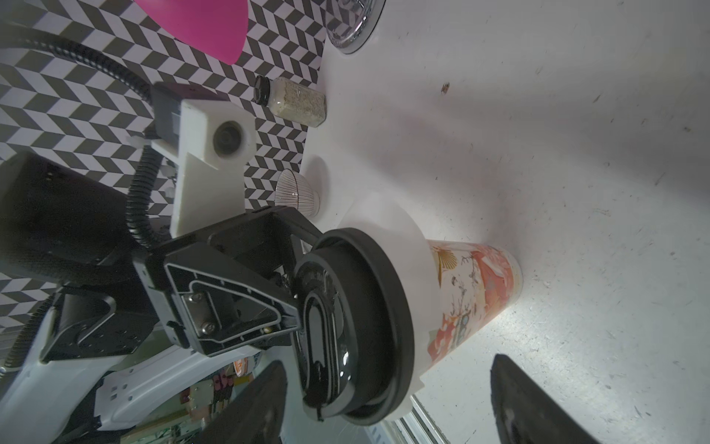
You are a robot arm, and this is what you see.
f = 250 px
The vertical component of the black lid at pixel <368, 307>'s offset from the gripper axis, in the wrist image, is 0.7 inches up.
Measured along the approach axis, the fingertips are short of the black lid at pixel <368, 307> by 0.5 inches.
